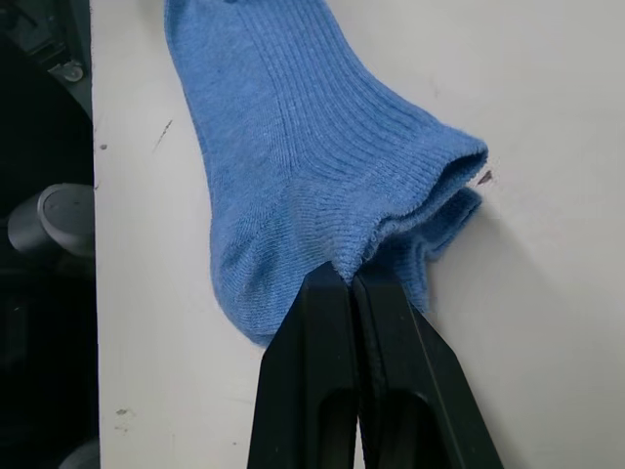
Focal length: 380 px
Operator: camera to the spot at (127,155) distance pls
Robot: The camera is 7.8 in from the spot at (127,155).
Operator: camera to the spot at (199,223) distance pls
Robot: The camera is 6.8 in from the spot at (199,223).
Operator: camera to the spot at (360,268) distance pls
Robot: The camera is 3.4 in from the spot at (360,268).
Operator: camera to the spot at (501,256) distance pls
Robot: The camera is 5.0 in from the spot at (501,256).
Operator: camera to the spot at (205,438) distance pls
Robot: The camera is 5.2 in from the spot at (205,438).
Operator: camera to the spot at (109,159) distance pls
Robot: The camera is 7.9 in from the spot at (109,159).
